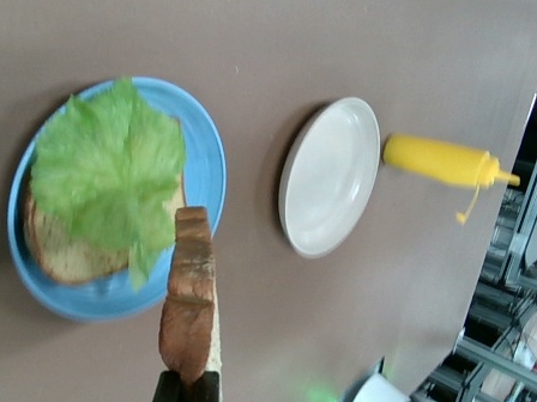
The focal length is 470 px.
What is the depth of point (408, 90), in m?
0.709
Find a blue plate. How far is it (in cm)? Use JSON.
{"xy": [108, 298], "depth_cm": 40.8}
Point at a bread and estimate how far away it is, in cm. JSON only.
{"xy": [191, 349], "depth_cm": 14.9}
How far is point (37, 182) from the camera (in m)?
0.314
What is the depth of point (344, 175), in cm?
64.1
